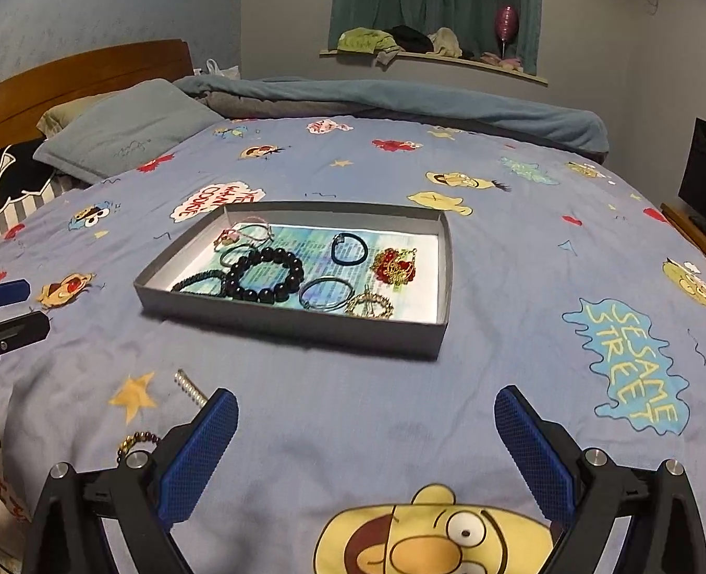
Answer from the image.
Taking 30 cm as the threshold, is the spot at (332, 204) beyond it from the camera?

yes

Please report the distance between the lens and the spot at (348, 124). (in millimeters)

966 mm

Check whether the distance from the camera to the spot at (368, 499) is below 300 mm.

yes

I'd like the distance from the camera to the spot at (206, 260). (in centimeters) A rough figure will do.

35 cm

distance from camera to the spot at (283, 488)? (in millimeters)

154 mm

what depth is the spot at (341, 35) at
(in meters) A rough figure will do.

1.77 m

